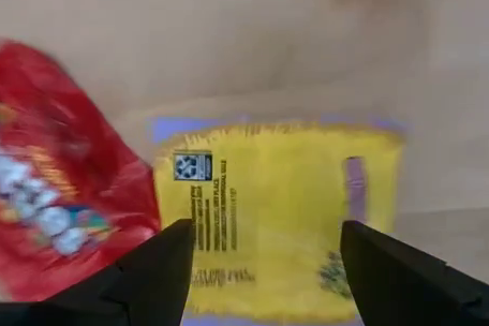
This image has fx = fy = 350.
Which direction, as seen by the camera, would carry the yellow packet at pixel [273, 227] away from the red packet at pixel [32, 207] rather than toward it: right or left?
right

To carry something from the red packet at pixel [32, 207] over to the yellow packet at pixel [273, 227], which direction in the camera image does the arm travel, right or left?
right

